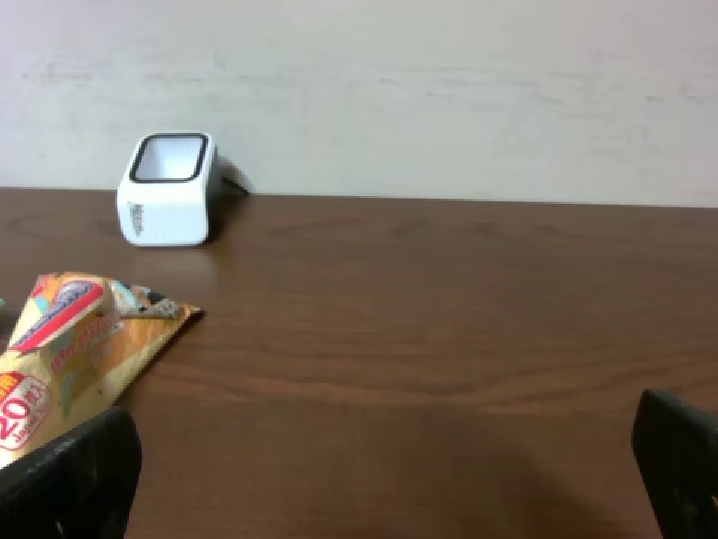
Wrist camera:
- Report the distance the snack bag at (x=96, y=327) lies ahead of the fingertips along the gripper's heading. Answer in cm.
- Roughly 19.1 cm.
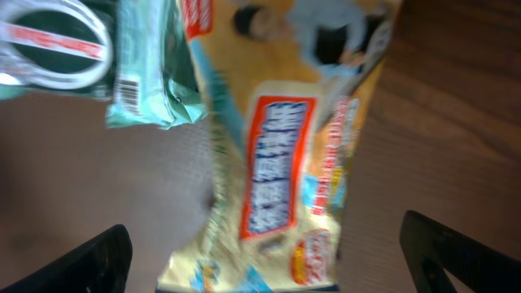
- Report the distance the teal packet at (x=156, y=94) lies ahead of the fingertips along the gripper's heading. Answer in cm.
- Roughly 7.9 cm.
